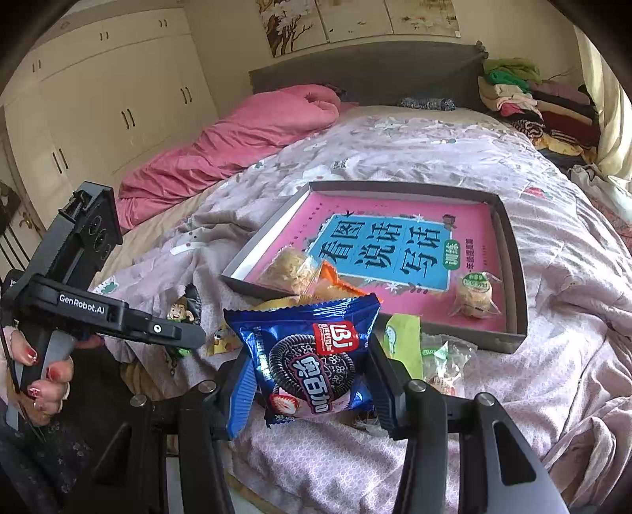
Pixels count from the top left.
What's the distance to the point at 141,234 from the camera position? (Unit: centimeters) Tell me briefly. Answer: The point at 141,234 sits about 57 cm away.
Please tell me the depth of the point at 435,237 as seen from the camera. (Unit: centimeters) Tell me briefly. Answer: Around 26 cm.
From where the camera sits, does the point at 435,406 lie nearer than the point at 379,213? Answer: yep
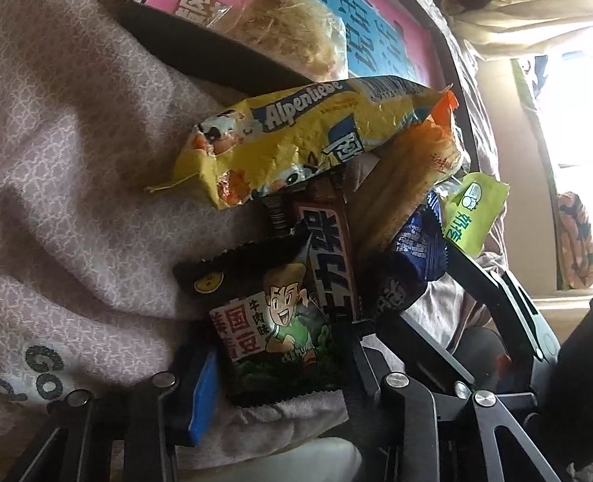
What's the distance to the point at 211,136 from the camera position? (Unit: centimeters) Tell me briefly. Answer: The point at 211,136 sits about 7 cm away.
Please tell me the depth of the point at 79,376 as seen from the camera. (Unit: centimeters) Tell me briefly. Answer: Around 6 cm.
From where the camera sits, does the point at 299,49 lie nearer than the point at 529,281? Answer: yep
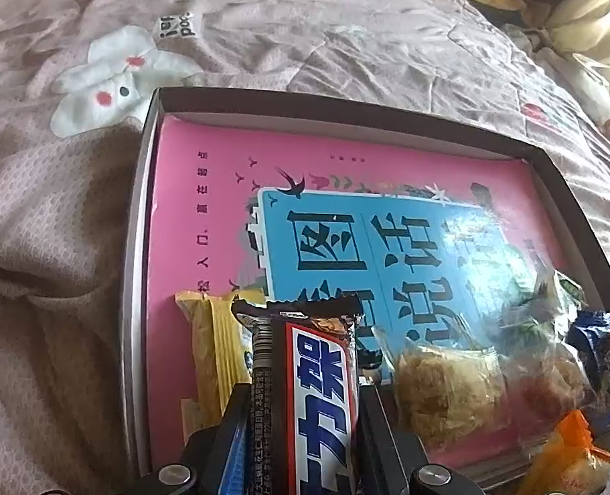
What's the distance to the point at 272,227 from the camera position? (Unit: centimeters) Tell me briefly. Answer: The point at 272,227 sits about 22 cm away.
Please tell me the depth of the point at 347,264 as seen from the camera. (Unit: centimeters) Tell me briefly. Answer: Around 22 cm.
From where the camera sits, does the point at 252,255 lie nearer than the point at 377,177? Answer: yep
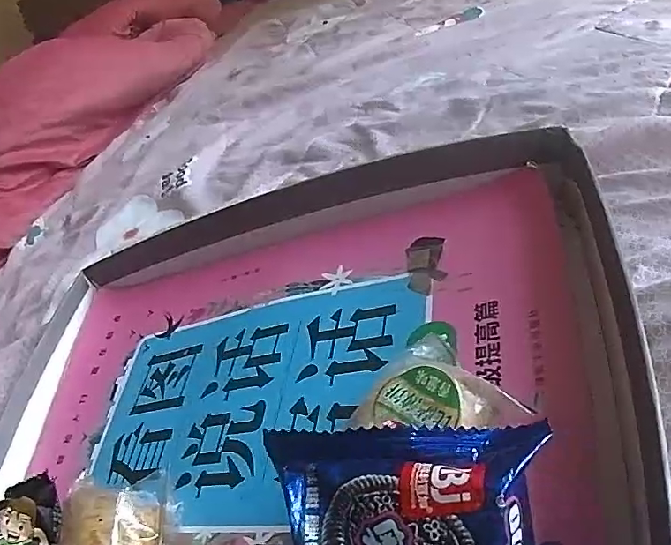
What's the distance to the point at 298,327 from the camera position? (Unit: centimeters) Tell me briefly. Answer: The point at 298,327 sits about 24 cm away.
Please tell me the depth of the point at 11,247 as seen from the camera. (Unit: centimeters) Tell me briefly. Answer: Around 67 cm.
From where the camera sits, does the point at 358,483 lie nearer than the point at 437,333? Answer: yep
